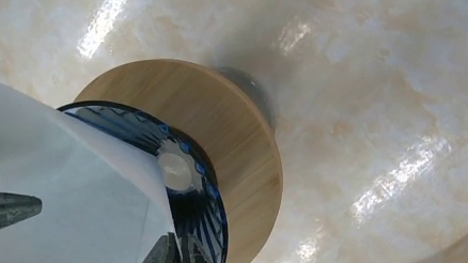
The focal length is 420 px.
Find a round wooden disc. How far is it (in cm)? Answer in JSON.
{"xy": [192, 98], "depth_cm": 19.0}
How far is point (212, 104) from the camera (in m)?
0.19
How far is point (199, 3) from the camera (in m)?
0.31
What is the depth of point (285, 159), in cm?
33.0
